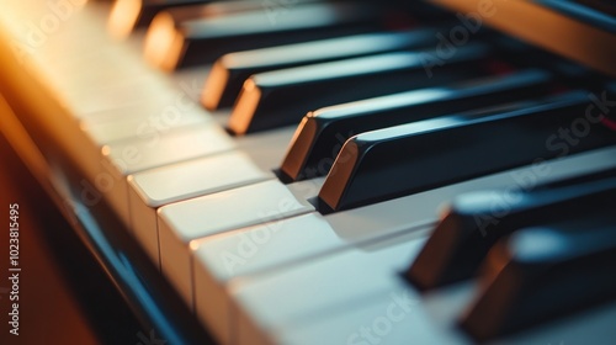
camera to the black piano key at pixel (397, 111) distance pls about 33.0 cm
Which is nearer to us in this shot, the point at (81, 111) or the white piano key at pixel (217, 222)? the white piano key at pixel (217, 222)
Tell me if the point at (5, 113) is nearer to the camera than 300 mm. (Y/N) N
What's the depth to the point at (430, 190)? about 31.4 cm
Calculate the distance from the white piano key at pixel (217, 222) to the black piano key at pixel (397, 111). about 6.2 cm
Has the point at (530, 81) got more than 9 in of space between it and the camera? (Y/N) Y
